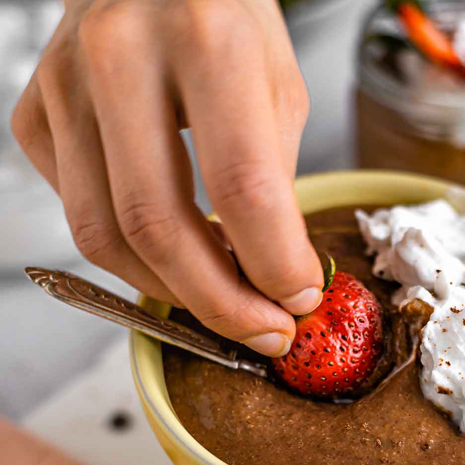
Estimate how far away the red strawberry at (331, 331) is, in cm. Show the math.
Opposite edges: (361, 282), (291, 390)
Actual span ≈ 3.4 cm
Span in the image = √((361 - 291)² + (390 - 282)²) = 129 px
Focal length ≈ 2080 px
Distance = focal length · actual span / span in the image = 2080 · 3.4 / 129 = 54.8 cm
